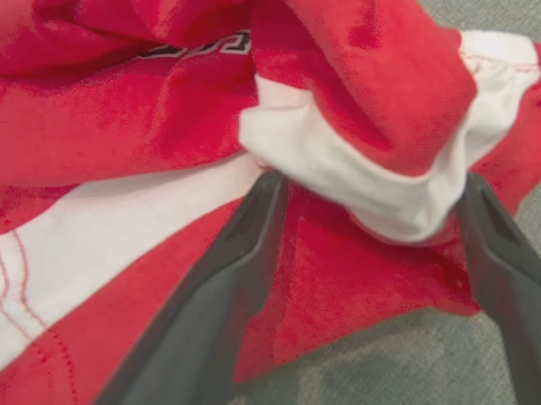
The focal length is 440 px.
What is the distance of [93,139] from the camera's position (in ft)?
0.42

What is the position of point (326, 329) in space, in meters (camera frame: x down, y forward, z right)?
(0.032, 0.113, 0.014)

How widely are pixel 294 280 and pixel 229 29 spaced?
6.8cm

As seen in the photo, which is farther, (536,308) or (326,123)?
(326,123)

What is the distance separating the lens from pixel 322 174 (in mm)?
91

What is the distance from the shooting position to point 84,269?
12.5 centimetres

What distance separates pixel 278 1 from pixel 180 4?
0.077 ft

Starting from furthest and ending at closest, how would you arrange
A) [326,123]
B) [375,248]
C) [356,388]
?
[356,388]
[375,248]
[326,123]

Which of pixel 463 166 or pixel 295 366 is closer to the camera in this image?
pixel 463 166

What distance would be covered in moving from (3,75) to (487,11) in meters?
0.19

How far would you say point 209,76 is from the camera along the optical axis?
12.3 cm

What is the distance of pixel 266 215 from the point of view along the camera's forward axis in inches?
3.61

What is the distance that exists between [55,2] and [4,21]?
1.6 cm

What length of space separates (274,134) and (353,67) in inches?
1.03

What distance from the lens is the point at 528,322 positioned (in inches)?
2.57

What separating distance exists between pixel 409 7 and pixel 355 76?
0.077 feet

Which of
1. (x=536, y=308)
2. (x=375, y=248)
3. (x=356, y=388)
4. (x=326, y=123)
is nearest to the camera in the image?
(x=536, y=308)

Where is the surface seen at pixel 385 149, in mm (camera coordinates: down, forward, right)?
(-10, 82, 22)

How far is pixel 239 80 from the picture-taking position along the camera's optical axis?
4.81 inches

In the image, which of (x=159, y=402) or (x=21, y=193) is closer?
(x=159, y=402)

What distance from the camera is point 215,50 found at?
119 millimetres

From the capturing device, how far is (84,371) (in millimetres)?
114

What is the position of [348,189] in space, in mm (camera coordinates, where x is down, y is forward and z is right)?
(-3, 89, 16)
